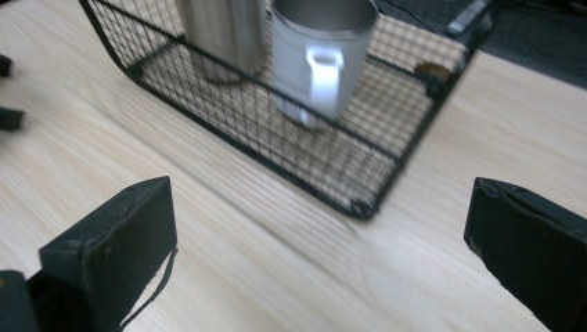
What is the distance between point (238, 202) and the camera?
0.264 meters

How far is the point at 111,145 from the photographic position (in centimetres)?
29.5

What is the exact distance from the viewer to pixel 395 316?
0.713 feet

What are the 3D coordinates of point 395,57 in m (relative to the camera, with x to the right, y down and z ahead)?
(0.130, -0.138, 0.383)

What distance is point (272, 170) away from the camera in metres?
0.282

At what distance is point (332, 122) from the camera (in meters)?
0.189

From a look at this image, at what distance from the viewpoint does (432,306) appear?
0.727 ft

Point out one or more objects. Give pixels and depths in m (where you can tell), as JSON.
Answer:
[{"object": "mug", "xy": [320, 51], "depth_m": 0.222}, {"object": "wire wall", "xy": [277, 132]}]

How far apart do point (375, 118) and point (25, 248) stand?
334mm

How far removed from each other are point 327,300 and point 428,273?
83 millimetres

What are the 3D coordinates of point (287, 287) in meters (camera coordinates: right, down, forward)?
(-0.004, 0.092, 0.227)

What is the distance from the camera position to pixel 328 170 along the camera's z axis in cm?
28.3

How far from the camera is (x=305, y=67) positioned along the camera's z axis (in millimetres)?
235

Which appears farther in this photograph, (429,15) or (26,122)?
(429,15)

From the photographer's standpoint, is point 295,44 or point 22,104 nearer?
point 295,44

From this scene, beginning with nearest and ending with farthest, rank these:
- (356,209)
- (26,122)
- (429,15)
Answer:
1. (356,209)
2. (26,122)
3. (429,15)

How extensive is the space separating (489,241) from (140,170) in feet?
0.920

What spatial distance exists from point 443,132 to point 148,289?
12.20 inches
